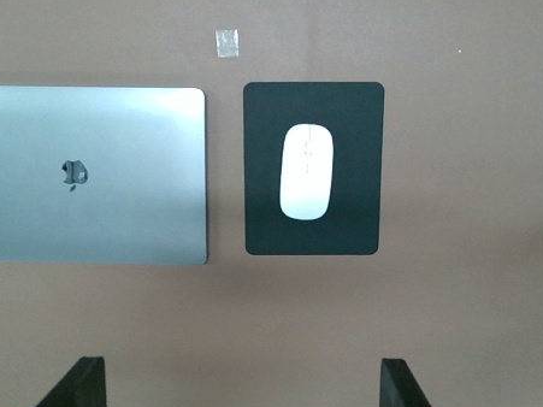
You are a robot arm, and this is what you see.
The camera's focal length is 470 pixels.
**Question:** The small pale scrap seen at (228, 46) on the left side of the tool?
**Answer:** Yep.

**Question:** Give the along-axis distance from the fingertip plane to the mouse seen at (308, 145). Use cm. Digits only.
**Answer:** 39.4

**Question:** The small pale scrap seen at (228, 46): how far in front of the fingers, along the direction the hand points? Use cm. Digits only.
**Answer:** 38.4

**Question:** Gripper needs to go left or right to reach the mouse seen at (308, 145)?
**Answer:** right

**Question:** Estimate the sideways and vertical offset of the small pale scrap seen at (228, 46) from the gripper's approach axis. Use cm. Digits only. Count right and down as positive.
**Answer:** -4.2, -19.6

